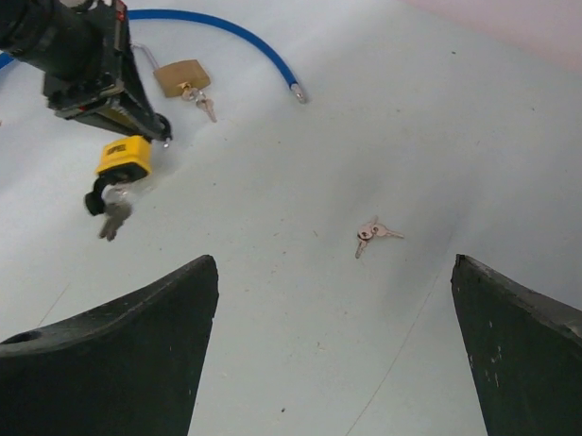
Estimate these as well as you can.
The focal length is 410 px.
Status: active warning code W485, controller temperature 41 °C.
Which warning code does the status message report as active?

W485

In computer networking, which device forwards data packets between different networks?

A router

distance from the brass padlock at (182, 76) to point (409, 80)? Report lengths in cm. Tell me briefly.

The brass padlock at (182, 76) and point (409, 80) sit about 29.0 centimeters from each other.

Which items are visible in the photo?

Padlocks, keys, a blue cable, a black gripper-like device and gripper fingers

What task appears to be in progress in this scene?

Handling padlocks and their keys

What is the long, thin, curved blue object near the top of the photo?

A blue cable

